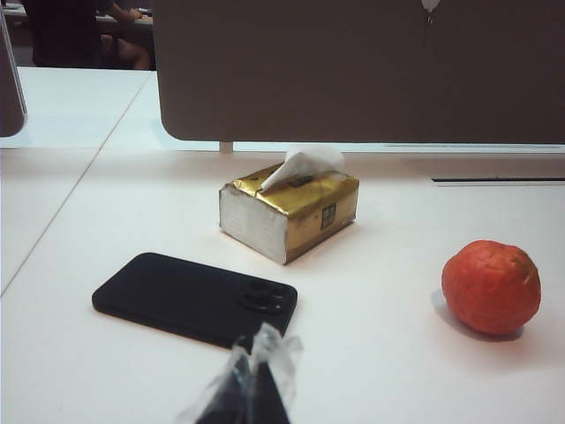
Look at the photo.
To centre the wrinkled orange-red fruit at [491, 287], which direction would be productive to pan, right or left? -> Right.
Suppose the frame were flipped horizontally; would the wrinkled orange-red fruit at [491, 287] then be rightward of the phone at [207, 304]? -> No.
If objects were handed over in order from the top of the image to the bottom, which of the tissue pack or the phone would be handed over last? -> The phone.
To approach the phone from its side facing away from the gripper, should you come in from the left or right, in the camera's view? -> Left.
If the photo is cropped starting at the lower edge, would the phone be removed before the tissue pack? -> Yes.
